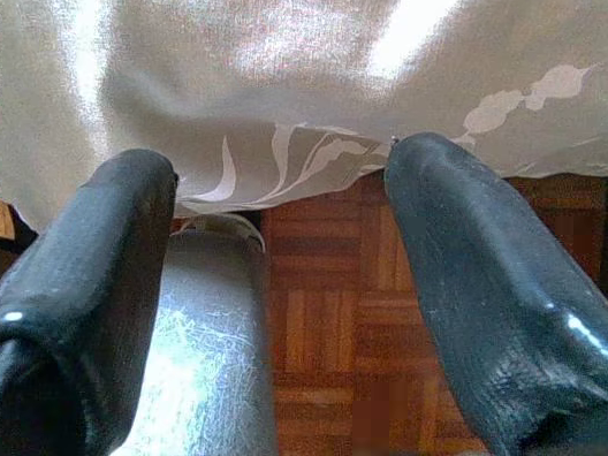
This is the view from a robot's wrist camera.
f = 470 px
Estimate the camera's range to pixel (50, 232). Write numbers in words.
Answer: six centimetres
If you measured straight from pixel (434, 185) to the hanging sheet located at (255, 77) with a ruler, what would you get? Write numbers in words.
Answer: seven centimetres
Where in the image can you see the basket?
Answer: not in the image
